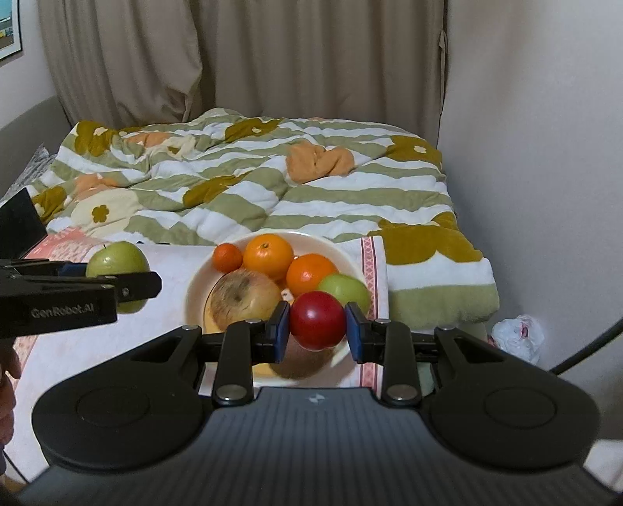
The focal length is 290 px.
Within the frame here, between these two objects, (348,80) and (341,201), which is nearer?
(341,201)

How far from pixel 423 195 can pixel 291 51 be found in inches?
36.12

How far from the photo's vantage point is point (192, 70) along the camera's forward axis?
3.494ft

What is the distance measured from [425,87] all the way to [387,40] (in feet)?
0.905

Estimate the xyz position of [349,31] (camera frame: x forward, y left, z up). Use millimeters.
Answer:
(1034, -148, 910)

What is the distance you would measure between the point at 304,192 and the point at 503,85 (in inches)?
26.66

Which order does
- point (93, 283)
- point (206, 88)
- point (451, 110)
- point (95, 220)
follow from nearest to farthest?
point (93, 283)
point (95, 220)
point (451, 110)
point (206, 88)

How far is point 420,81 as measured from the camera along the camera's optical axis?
3.754 ft

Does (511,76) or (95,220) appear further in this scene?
(95,220)

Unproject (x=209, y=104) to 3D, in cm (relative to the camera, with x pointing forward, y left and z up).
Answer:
(129.6, 53.6, 68.6)

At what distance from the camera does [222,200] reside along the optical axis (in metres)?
0.704

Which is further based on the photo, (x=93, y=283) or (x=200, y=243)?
(x=200, y=243)

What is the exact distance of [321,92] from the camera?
125.2 cm

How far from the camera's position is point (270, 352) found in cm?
9.6

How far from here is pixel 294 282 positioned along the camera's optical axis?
0.992 ft

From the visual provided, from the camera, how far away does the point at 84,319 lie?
101 mm

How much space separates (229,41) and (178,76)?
0.285 m

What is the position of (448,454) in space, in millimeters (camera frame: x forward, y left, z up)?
(36, -23, -38)

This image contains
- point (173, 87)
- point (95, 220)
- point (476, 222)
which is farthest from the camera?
point (173, 87)

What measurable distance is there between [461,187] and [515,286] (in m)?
0.481

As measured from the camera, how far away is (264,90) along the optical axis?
1288mm

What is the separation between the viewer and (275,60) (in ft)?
3.810

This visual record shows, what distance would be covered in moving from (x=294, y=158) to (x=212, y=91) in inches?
30.14
